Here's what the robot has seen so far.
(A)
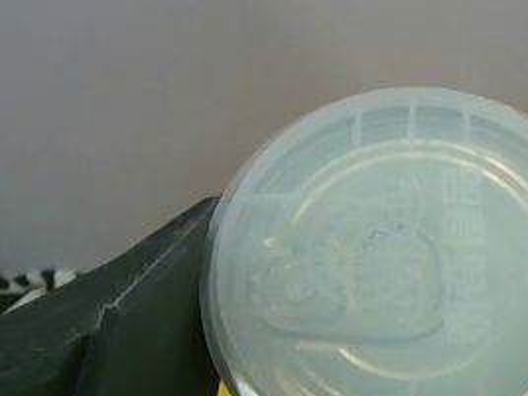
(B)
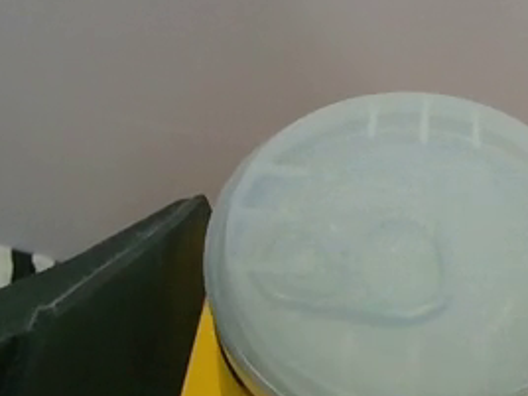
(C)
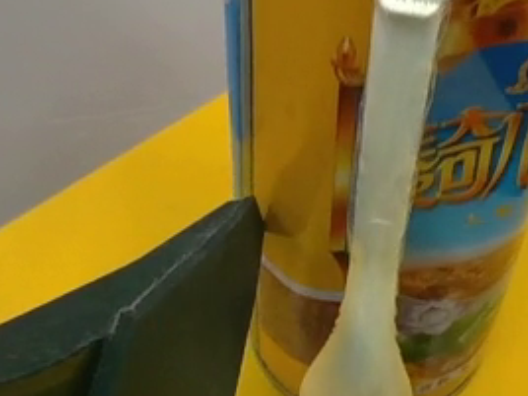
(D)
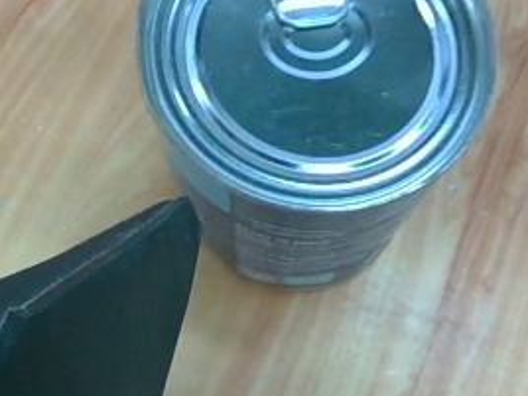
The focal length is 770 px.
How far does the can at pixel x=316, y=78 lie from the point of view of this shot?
0.183 m.
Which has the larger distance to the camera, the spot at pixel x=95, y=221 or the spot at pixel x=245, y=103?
The spot at pixel x=95, y=221.
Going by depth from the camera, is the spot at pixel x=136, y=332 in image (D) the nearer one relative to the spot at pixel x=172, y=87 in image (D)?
Yes.
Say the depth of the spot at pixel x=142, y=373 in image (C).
0.096 m.
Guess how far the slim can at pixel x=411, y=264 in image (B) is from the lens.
0.112 m.
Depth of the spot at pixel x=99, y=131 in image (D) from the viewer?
0.291 m.
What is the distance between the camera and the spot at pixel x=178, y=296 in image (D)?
0.148 m.
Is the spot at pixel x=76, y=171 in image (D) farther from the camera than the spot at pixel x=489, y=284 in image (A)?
Yes.
